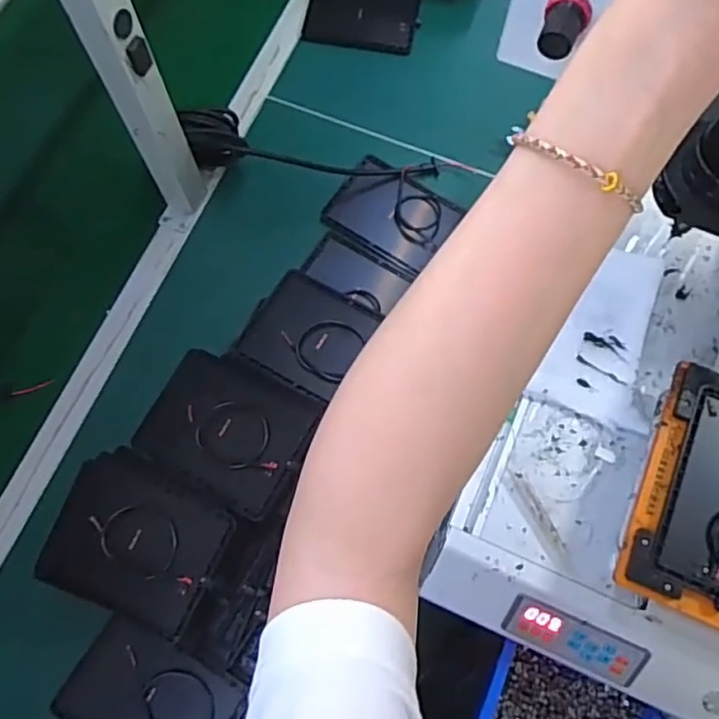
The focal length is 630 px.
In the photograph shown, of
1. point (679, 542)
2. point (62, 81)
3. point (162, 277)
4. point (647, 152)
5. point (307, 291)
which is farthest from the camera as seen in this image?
point (62, 81)

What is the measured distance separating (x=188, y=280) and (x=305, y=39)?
1.433 feet

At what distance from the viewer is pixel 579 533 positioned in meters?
0.551

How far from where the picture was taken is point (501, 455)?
57.5 centimetres

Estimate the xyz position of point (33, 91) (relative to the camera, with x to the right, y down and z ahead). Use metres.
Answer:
(-0.618, -0.507, 1.190)

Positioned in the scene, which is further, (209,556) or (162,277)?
(162,277)

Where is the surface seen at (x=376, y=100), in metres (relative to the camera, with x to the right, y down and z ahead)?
(0.025, -0.388, 0.940)

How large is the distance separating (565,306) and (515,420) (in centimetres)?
37.3

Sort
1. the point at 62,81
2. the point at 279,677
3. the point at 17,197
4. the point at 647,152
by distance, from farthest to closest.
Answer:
the point at 62,81 > the point at 17,197 > the point at 279,677 > the point at 647,152

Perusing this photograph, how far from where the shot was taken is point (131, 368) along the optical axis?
798mm

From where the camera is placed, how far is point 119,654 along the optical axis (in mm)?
632

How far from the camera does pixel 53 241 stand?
0.999 metres

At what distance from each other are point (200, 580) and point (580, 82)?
51.0 centimetres

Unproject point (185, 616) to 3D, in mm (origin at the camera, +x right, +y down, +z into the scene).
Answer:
(-157, 231, 565)

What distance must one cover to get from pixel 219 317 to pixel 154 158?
0.692 ft

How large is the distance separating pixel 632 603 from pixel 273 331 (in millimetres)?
425

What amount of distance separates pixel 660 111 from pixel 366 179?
70.7cm

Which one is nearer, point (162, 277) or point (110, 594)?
point (110, 594)

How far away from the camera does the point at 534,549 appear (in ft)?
1.798

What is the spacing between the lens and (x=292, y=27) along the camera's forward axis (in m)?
0.967

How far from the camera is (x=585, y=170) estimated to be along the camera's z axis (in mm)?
199

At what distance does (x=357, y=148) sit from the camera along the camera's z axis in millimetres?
888

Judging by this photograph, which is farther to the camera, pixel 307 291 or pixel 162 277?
pixel 162 277
